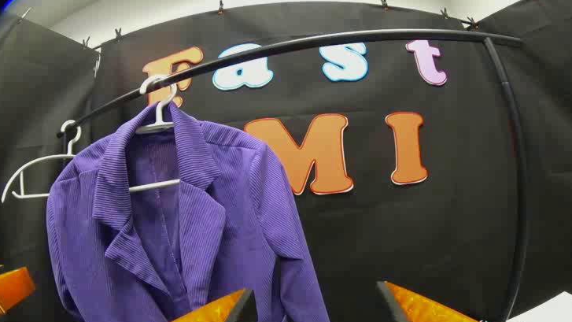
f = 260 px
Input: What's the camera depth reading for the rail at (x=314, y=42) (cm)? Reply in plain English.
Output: The camera is 31 centimeters from the rail at (x=314, y=42).
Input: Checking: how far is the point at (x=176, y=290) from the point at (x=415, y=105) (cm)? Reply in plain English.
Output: 102 centimeters
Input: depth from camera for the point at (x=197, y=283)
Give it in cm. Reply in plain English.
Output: 32 centimeters.
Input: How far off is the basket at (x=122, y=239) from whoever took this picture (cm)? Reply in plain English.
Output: The camera can't see the basket from here.
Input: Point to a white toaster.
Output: This image doesn't seem to have a white toaster in it.
